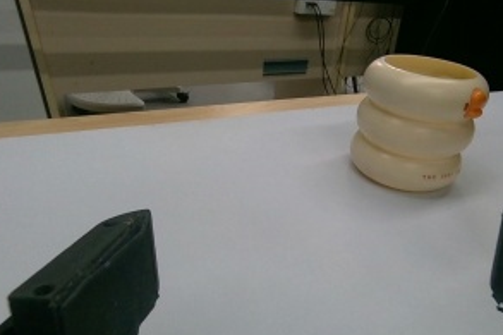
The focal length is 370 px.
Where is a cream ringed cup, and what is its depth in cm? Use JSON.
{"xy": [419, 122], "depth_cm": 29.6}
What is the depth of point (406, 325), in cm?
20.8
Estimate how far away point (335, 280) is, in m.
0.232
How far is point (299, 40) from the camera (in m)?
1.535
